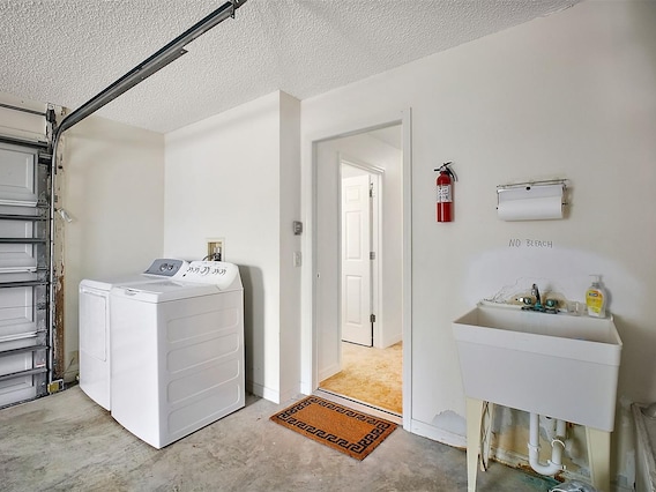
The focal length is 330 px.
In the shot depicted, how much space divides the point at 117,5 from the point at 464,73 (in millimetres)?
1882

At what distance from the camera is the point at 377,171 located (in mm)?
3738

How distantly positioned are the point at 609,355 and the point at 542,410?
0.36 m

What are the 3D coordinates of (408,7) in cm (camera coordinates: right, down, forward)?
(40, -119, 167)

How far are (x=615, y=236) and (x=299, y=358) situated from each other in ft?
7.22

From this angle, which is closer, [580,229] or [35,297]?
[580,229]

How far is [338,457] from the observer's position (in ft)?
6.28

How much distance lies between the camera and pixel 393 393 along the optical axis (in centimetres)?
271

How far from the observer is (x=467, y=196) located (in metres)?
1.96

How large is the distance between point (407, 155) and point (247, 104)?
1.49 m

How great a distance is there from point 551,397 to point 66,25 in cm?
296

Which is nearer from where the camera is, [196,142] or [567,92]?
[567,92]

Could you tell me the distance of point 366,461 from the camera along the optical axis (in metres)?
1.87

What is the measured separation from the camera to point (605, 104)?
1.59 metres

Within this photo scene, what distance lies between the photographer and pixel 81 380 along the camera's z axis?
9.17 ft

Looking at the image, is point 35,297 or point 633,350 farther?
point 35,297

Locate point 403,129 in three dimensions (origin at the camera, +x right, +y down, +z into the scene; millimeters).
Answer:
(497, -762, 2190)

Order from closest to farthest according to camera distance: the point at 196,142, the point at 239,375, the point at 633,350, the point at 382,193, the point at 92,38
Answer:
1. the point at 633,350
2. the point at 92,38
3. the point at 239,375
4. the point at 196,142
5. the point at 382,193

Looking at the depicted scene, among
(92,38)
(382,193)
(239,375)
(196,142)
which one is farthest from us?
(382,193)

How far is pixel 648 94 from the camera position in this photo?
4.91 feet

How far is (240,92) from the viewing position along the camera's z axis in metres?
2.63

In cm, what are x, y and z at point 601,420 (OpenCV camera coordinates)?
(103, 66, 125)

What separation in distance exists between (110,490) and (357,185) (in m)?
3.33
